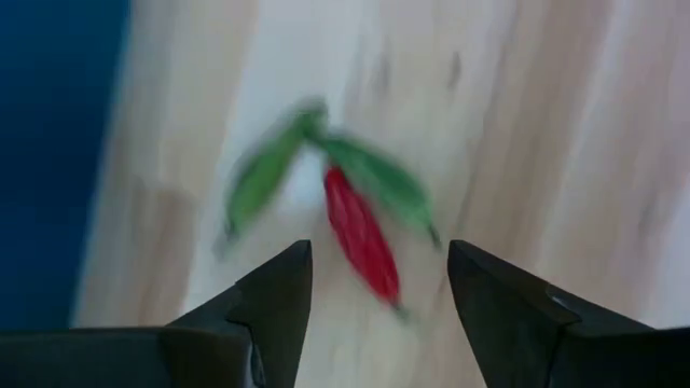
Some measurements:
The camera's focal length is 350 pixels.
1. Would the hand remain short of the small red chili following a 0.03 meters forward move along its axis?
no
